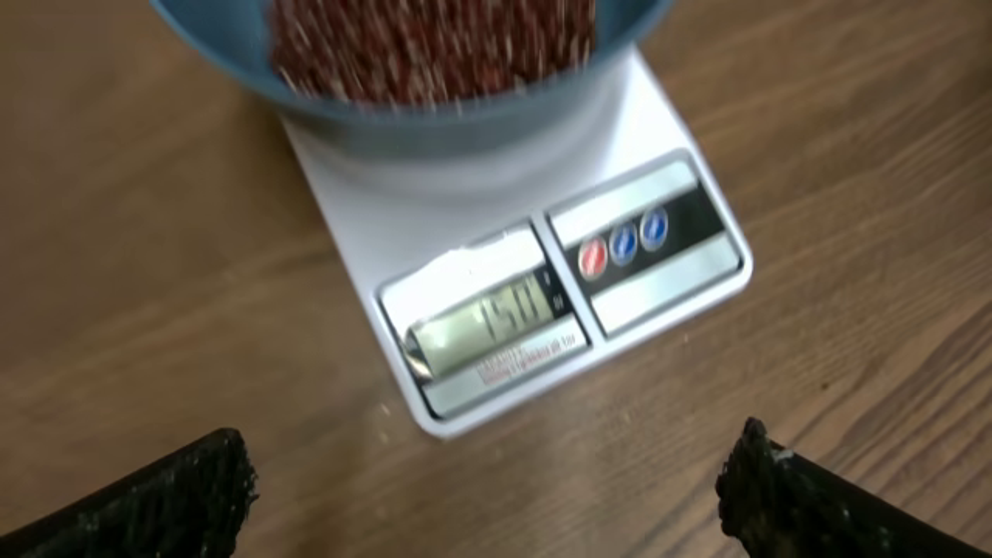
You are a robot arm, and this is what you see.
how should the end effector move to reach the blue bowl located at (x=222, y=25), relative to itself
left: 91 millimetres; up: 75 millimetres; forward: 115 millimetres

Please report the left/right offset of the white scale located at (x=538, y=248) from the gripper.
right: 17 millimetres

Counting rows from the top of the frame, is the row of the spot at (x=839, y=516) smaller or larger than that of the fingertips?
larger

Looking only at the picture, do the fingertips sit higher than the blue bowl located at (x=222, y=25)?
no

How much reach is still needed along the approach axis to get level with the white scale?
115 millimetres

